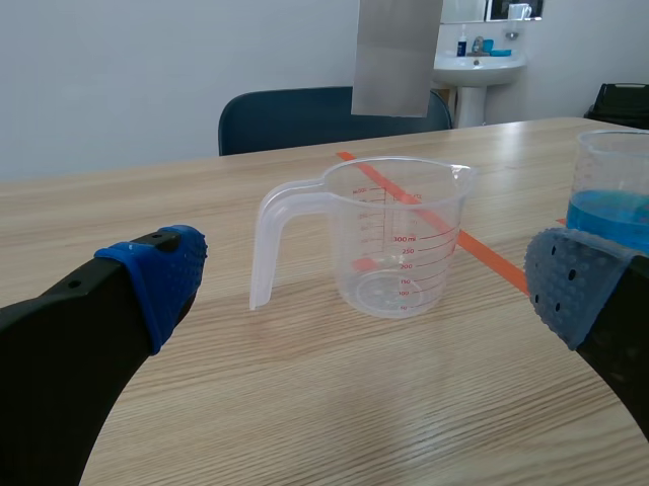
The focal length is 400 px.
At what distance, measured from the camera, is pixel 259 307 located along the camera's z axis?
0.933 feet

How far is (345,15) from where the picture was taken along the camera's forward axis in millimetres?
1934

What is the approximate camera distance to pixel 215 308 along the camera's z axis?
0.285 metres

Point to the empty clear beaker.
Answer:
[401, 238]

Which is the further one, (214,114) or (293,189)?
(214,114)

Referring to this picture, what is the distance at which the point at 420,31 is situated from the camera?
20.0 centimetres

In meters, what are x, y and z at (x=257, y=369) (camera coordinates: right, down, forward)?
(-0.041, 0.070, 0.233)

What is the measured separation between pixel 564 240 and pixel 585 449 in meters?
0.145

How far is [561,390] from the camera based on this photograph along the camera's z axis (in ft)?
0.690

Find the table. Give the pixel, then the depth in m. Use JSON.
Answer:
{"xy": [303, 426], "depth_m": 0.198}

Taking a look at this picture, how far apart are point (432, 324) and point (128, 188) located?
0.439 meters

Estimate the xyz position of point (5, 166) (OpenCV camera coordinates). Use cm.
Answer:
(-89.4, -23.2, 109.4)

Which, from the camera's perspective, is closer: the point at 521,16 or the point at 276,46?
the point at 276,46

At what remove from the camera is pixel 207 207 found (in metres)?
0.453

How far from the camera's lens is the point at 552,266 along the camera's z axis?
0.317 ft

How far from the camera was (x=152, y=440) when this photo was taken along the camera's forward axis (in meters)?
0.193

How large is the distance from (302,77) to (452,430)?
1.930 m

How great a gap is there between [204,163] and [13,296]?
13.82 inches

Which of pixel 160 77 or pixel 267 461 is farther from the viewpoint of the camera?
pixel 160 77
